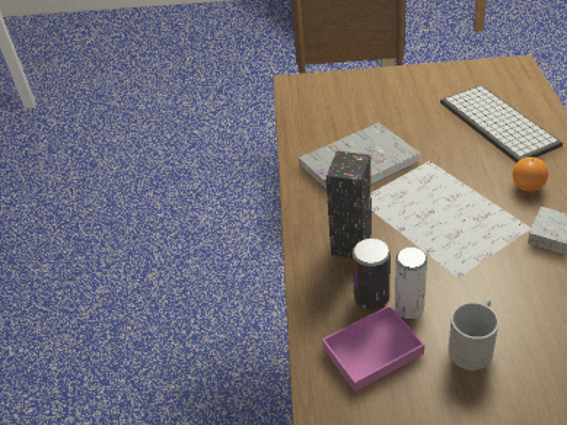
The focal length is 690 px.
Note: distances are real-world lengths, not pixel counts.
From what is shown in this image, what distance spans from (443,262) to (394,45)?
150.2 centimetres

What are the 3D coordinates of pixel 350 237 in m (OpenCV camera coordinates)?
(0.129, 0.048, 1.306)

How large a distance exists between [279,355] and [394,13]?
1.303 m

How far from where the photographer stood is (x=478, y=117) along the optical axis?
163.2 centimetres

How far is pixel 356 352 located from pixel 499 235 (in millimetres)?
405

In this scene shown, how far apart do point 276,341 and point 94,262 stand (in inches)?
32.43

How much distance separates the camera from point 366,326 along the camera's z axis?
1209 millimetres

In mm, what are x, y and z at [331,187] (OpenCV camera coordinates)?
(88, -46, 1235)

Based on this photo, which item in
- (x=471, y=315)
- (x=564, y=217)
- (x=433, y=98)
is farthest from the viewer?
(x=433, y=98)

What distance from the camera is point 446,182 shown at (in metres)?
1.486

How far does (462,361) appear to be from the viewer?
1.116m

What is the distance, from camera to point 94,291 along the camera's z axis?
260.0 centimetres

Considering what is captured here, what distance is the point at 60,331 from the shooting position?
247.5 cm

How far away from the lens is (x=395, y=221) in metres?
1.407

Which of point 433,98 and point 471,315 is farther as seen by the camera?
point 433,98

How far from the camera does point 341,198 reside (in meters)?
1.246

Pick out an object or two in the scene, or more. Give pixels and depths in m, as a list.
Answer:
- keyboard [500,124]: 1.601 m
- can [410,283]: 1.148 m
